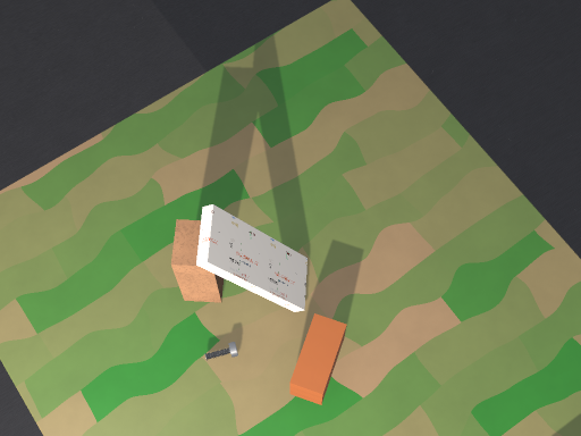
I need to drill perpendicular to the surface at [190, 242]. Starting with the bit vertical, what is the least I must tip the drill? 0 deg
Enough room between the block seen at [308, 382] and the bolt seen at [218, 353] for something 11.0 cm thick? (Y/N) N
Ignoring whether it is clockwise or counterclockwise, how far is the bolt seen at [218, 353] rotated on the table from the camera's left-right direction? 15 deg
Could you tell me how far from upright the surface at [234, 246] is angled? 36 deg
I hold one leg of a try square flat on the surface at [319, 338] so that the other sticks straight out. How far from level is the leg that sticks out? 90 deg
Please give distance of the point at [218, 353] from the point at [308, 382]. 13.3 cm
